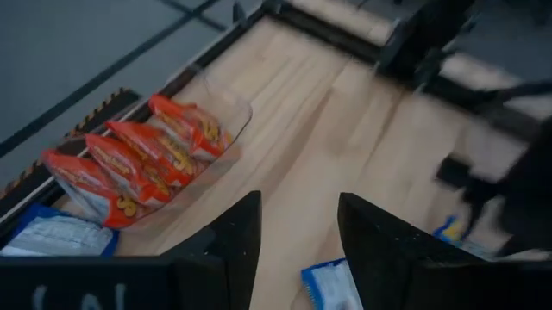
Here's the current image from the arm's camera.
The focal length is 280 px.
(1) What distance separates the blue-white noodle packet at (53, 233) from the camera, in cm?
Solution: Approximately 36.6cm.
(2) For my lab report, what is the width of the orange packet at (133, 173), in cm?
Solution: Approximately 4.0cm.
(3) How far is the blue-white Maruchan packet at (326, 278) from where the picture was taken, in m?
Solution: Approximately 0.376m.
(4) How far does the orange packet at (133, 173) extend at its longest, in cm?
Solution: Approximately 13.5cm.
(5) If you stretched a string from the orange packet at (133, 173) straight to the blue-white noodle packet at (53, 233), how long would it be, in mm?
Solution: Approximately 143mm.
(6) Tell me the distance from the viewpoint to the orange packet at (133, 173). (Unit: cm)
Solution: Approximately 34.9cm.
